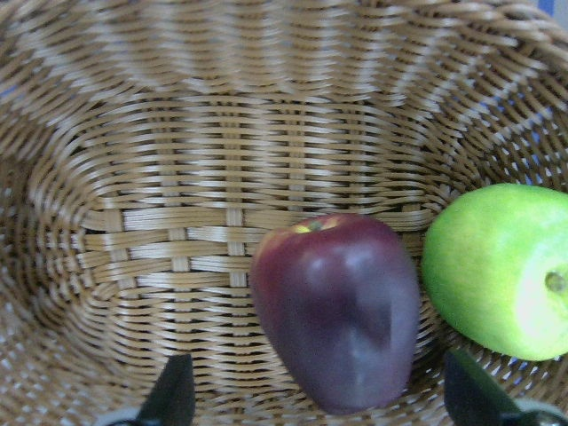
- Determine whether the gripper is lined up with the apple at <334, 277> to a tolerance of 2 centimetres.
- nope
